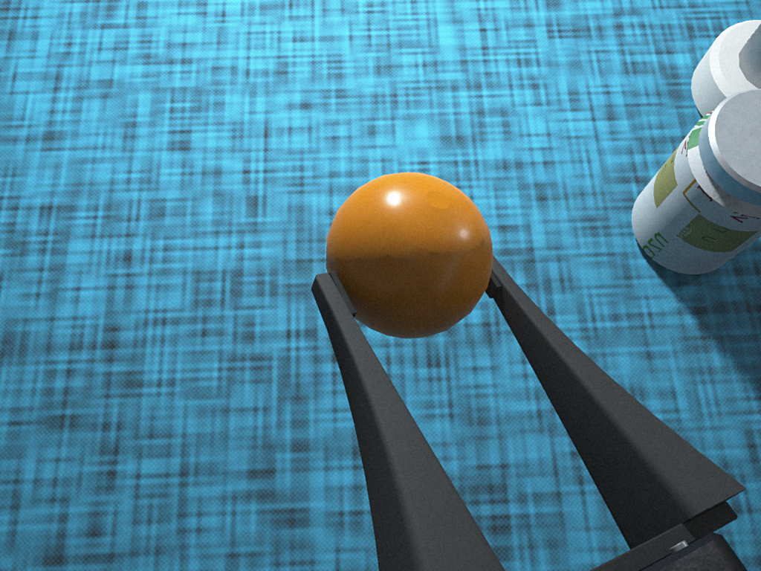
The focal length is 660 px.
Find the real distance, not the image one, between pixel (643, 242) and pixel (401, 177). Use inches.

9.5 in

I need to know which of pixel (271, 108) and pixel (401, 177) is farther from the camera.

pixel (271, 108)

What distance separates pixel (643, 242) from the camera in inches?

16.4 in

